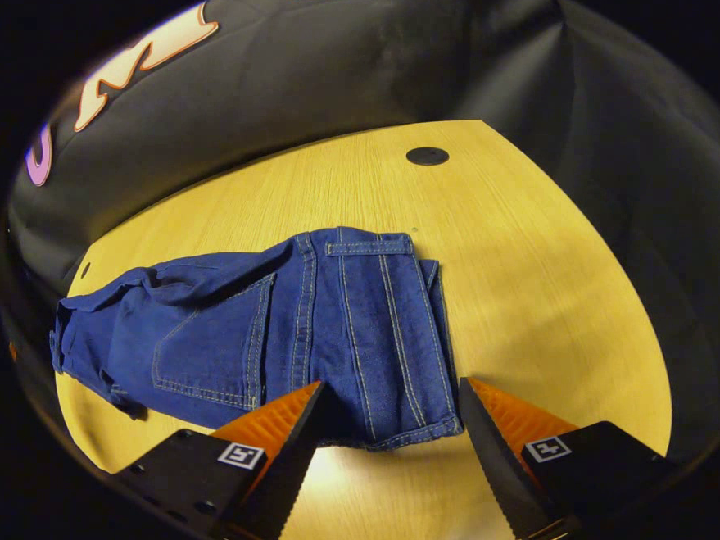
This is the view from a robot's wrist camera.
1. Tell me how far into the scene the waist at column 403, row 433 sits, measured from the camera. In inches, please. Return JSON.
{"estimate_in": 5}
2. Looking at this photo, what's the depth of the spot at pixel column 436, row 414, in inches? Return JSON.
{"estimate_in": 5}
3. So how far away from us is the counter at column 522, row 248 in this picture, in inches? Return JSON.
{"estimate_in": 8}
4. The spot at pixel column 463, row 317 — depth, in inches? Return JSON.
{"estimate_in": 7}
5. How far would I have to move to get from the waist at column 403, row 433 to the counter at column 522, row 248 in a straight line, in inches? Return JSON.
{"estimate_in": 8}
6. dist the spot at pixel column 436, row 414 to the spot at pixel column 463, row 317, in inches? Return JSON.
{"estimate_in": 3}
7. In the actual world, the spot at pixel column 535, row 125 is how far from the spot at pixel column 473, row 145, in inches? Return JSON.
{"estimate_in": 9}
